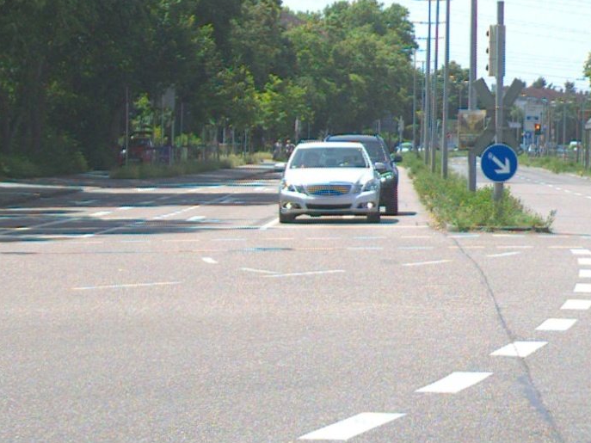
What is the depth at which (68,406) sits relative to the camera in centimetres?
1636

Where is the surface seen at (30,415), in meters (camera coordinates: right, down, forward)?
(-1.41, 1.02, 15.80)

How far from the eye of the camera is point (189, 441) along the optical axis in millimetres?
14335

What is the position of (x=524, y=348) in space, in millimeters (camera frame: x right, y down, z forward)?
(1606, 889, 20655)

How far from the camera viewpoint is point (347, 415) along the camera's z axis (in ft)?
52.0

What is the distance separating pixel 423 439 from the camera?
14393 mm

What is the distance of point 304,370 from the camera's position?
18834mm

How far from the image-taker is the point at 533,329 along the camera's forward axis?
76.2ft

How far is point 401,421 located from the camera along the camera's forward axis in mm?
15407

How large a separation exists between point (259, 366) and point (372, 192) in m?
33.8

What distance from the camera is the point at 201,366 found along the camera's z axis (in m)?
18.9

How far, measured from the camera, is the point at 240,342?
69.7ft

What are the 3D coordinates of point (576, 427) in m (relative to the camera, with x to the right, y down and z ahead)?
(1.44, 1.05, 15.08)
